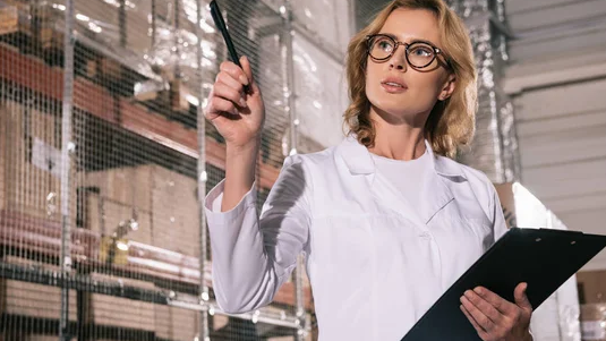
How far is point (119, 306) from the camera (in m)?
3.982
